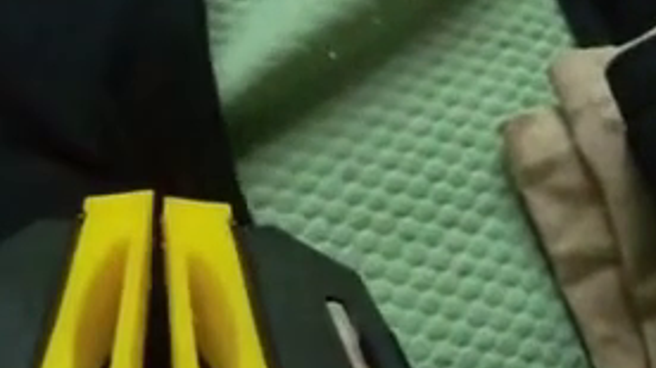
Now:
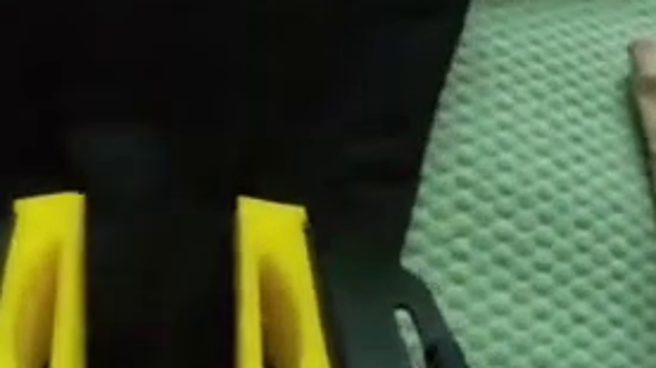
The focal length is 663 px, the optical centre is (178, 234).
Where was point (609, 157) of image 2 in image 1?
[504, 274]
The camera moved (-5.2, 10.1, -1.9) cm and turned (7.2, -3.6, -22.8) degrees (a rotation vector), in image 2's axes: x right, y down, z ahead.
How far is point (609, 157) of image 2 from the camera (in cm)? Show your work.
In image 1: (504, 274)
Lens distortion: too large to triangulate
Depth ≈ 19.8 cm
